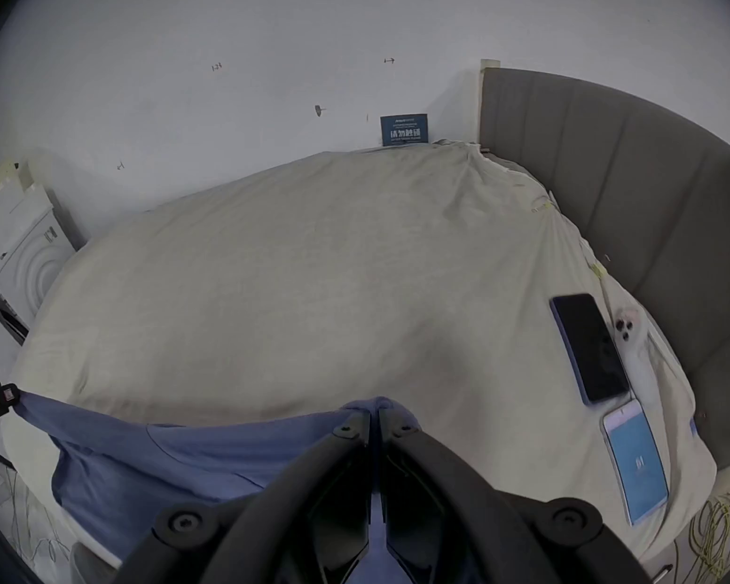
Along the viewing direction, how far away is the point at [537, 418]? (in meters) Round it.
0.23

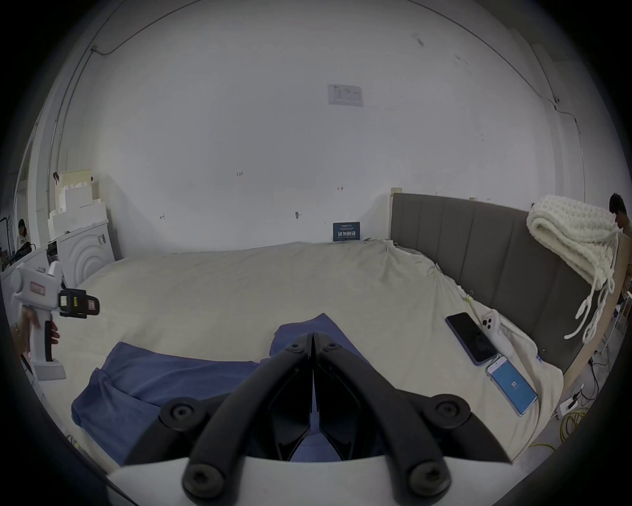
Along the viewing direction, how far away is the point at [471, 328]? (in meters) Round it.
0.34

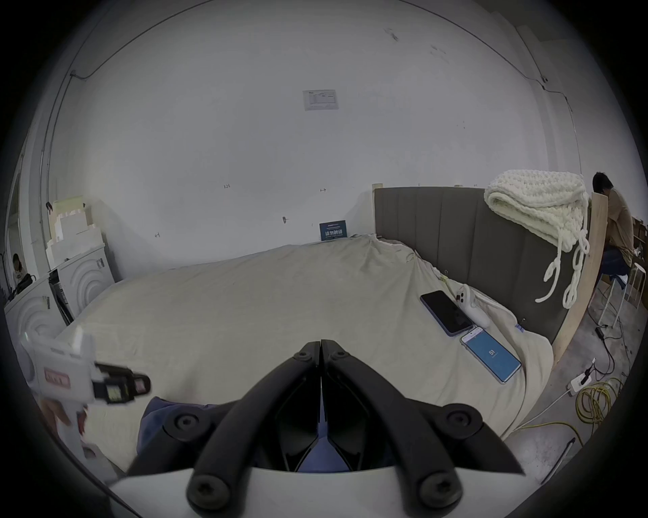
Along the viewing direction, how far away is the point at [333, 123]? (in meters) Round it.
1.04

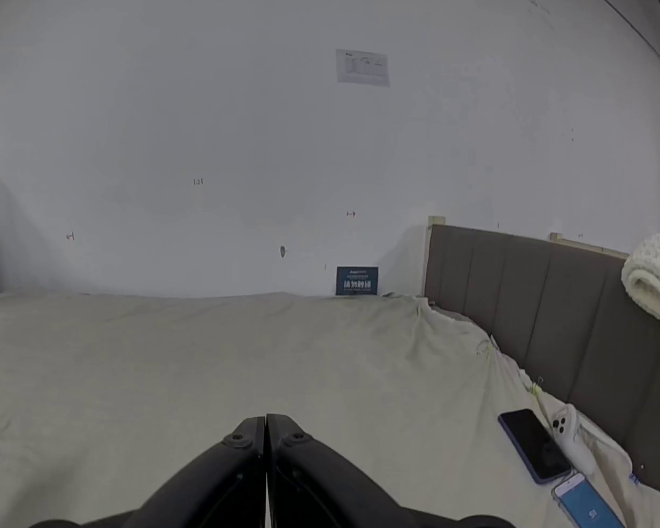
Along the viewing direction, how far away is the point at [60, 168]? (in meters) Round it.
0.96

